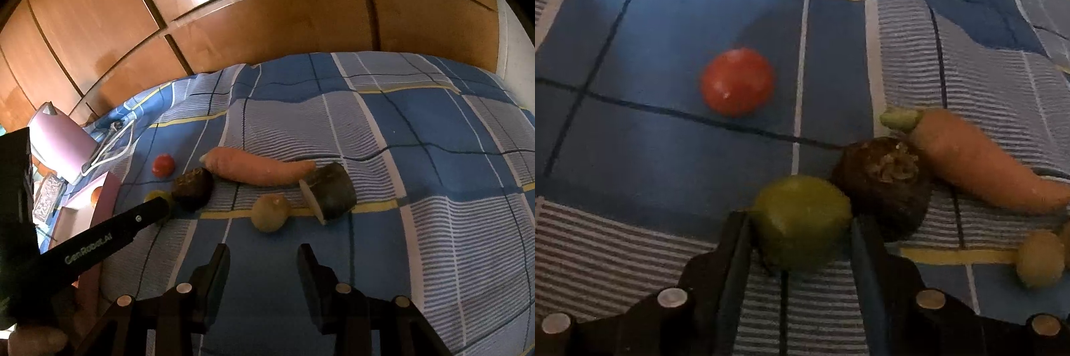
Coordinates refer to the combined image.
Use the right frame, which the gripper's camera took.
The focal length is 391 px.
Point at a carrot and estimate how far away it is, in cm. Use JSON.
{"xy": [977, 165], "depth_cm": 15.6}
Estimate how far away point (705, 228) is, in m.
0.13
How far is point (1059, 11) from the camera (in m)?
0.32
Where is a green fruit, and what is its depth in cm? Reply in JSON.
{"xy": [801, 221], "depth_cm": 11.1}
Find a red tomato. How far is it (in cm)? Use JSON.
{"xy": [737, 81], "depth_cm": 15.3}
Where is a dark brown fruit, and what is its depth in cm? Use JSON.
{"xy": [885, 181], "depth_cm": 13.9}
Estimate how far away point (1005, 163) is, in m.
0.16
